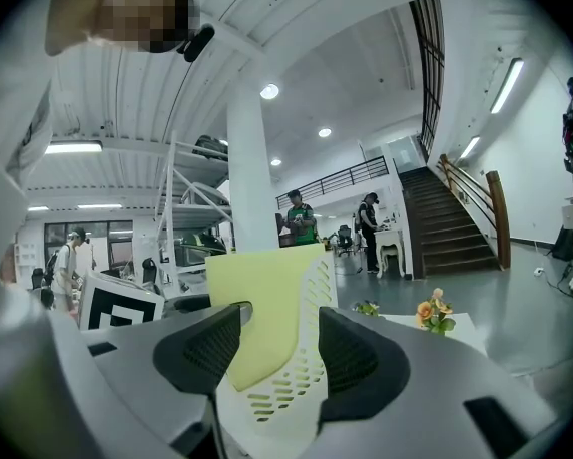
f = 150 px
Which has the lower depth value, point (375,164) or point (387,276)?

Point (387,276) is nearer the lens.

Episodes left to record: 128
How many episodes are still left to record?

128 episodes

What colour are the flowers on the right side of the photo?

The flowers are orange-yellow.

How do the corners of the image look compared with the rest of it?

The corners are darkened, as often happens with a wide-angle lens.

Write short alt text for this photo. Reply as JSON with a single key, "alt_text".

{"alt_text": "Wide-angle view from a gripper in a large, high-ceilinged indoor space, with people standing in the background and a staircase on the right."}

How far into the scene is the spot @ (257,313), counting from the camera? (Unit: feet)

0.7ft, roughly.

